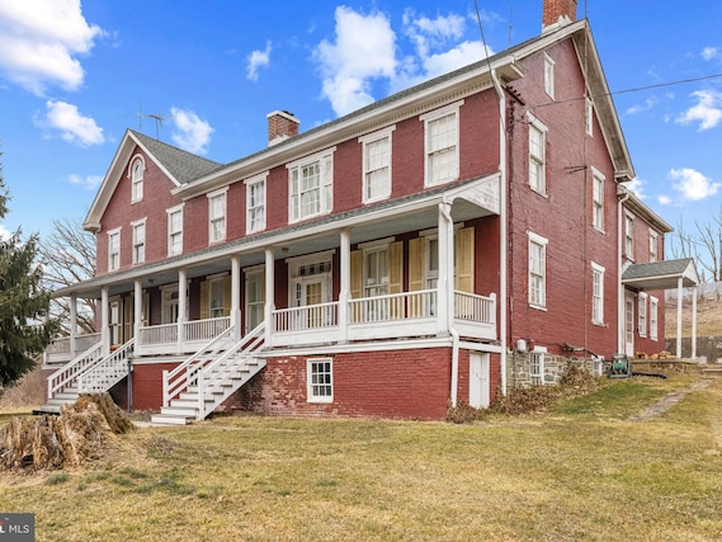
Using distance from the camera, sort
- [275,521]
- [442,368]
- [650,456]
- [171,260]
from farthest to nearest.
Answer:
[171,260] → [442,368] → [650,456] → [275,521]

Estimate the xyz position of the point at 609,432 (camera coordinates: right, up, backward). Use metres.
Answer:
(3.95, -2.56, -11.27)

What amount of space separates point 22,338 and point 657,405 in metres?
17.0

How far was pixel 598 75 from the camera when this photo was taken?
21.3 meters

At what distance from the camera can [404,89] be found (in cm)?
1927

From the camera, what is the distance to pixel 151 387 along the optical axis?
2091 centimetres

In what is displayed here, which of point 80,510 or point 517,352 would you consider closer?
point 80,510

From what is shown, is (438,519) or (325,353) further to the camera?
(325,353)

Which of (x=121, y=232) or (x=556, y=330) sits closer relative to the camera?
(x=556, y=330)

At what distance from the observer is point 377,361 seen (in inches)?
583

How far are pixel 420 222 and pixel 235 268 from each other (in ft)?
17.6

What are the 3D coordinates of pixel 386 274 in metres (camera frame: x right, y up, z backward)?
(0.64, -0.10, -17.84)

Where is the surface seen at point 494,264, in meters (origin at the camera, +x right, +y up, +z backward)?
(2.99, 0.14, -15.91)

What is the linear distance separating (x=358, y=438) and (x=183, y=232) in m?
15.7

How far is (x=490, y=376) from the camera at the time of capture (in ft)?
49.9

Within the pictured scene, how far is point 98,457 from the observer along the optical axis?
8316 millimetres

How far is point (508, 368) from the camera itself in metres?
15.7

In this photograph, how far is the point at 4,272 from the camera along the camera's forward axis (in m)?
20.2

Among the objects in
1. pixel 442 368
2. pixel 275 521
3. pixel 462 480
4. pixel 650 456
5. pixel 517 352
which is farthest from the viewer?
pixel 517 352

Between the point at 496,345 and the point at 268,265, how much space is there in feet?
19.6

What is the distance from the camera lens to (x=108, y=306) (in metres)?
25.7

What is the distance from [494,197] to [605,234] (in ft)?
26.6

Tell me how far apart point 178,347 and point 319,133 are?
7.22 metres
